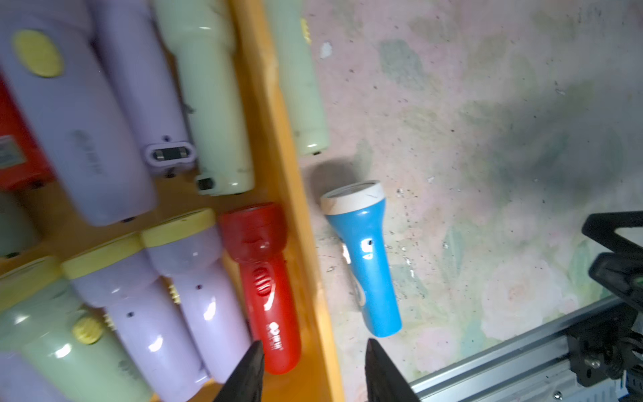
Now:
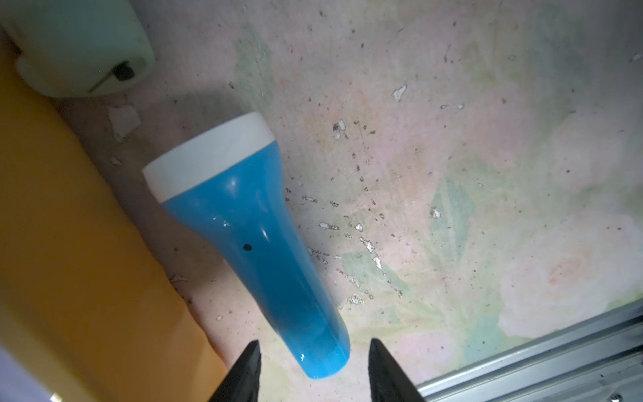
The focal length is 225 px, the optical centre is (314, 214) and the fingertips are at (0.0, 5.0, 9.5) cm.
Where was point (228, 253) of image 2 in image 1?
[352, 251]
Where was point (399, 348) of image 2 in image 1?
[419, 340]
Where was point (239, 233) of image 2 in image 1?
[360, 241]
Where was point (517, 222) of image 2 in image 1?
[488, 257]
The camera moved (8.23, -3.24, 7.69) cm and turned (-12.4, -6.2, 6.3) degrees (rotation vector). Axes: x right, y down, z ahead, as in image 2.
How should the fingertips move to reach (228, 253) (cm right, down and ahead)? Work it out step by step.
Same point in image 1: (352, 251)
Lens distortion: small
With the camera's turn undone = (352, 251) rotated by (12.4, 6.2, -6.3) degrees = (378, 197)
Shift in x = 378 - 228 = 150 px
Pixels from centre = 378 - 314 = 64 px
Depth = (focal length * move right - pixels from centre * move ahead) / shift = (225 * 8.23 - 64 * 7.69) / 150 = (1851.75 - 492.16) / 150 = 1359.59 / 150 = 9.1 cm
Right of the camera = (x - centre x) * depth / focal length = (228 - 314) * 9.1 / 225 = -3.5 cm
Down from the camera = (y - centre y) * depth / focal length = (253 - 214) * 9.1 / 225 = 1.6 cm
Offset = (right, down, depth) - fingertips = (-3.5, 1.6, 9.1) - (0.0, 5.0, 9.5) = (-3.5, -3.4, -0.4) cm
Would the fingertips close on that exact spot? no
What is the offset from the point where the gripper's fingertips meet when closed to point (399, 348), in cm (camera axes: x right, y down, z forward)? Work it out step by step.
Same point in image 1: (419, 340)
Lens distortion: small
With the camera's turn undone = (419, 340) rotated by (12.4, 6.2, -6.3) degrees = (450, 275)
Shift in y = 275 - 348 = -73 px
Pixels from centre = 275 - 214 = 61 px
Depth = (focal length * move down - pixels from centre * move ahead) / shift = (225 * (-3.24) - 61 * 7.69) / (-73) = (-729 - 469.09) / (-73) = -1198.09 / (-73) = 16.4 cm
Right of the camera ~ 6.2 cm
Down from the camera ~ 9.1 cm
Offset = (right, down, depth) - fingertips = (6.2, 9.1, 16.4) - (0.0, 5.0, 9.5) = (6.2, 4.1, 6.9) cm
Would the fingertips close on that exact spot? no
